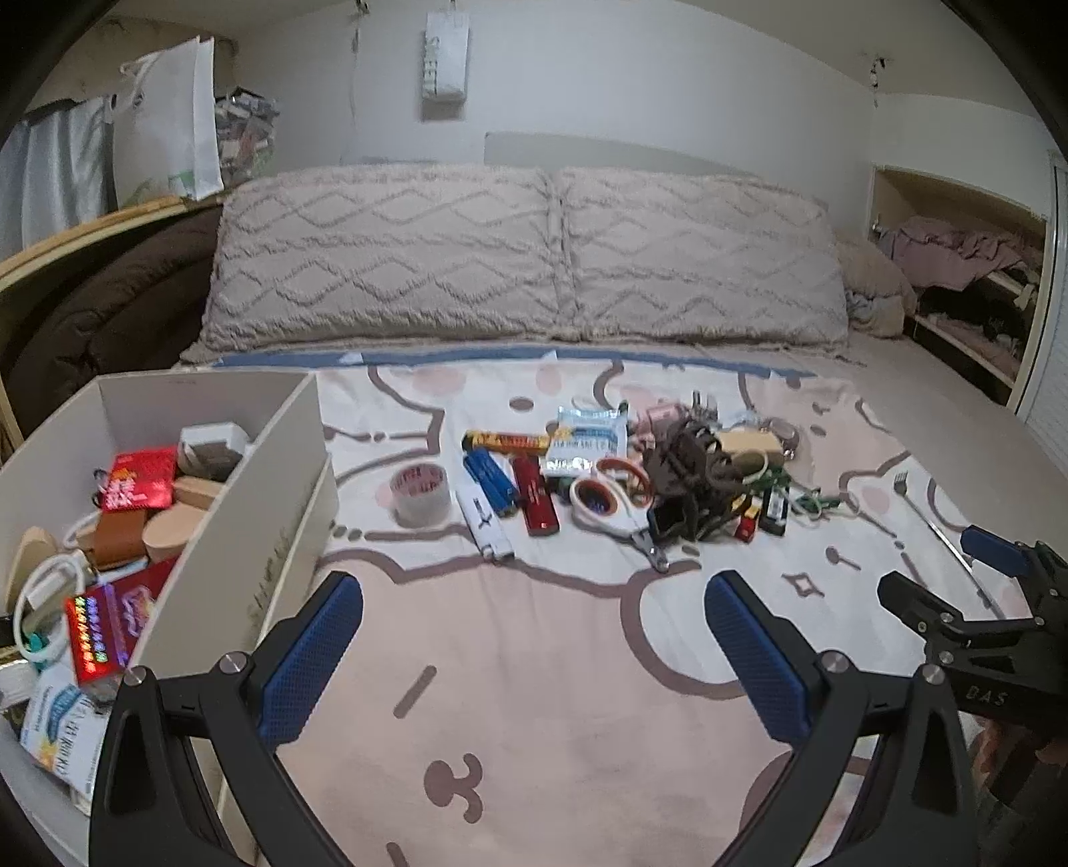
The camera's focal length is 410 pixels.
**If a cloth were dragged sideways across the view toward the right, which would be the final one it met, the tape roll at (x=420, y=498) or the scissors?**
The scissors.

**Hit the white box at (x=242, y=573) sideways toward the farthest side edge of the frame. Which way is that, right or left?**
Right.

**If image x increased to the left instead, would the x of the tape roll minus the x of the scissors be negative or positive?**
Positive.

